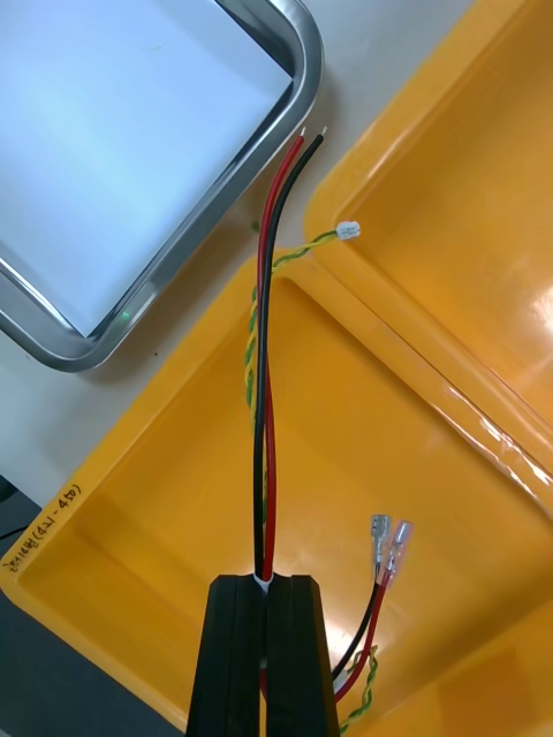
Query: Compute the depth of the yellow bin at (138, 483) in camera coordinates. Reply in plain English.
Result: The camera is separated from the yellow bin at (138, 483) by 0.349 metres.
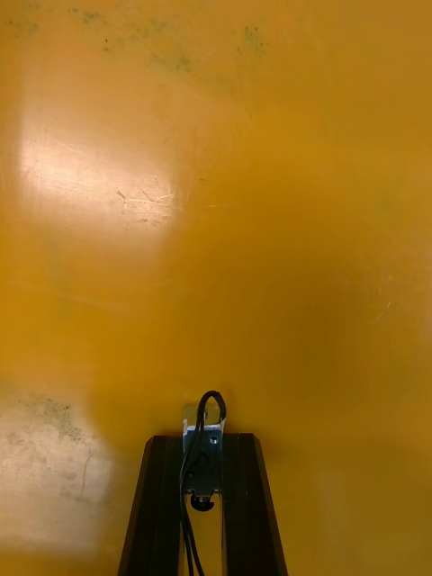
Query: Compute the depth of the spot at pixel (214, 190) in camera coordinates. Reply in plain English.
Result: The camera is separated from the spot at pixel (214, 190) by 0.094 metres.
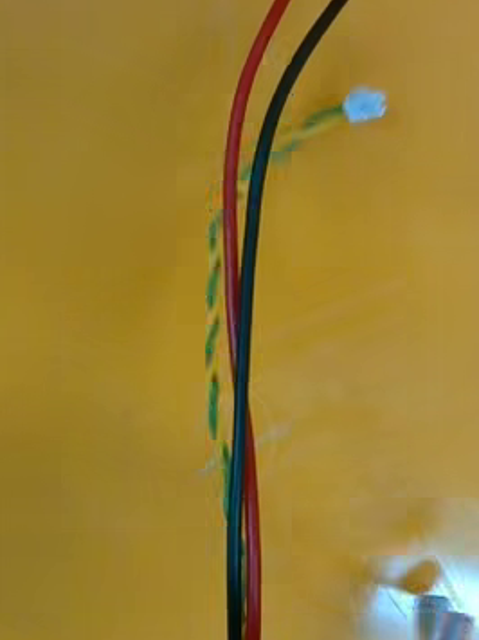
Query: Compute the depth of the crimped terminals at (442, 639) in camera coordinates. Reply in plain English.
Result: The camera is separated from the crimped terminals at (442, 639) by 0.167 metres.
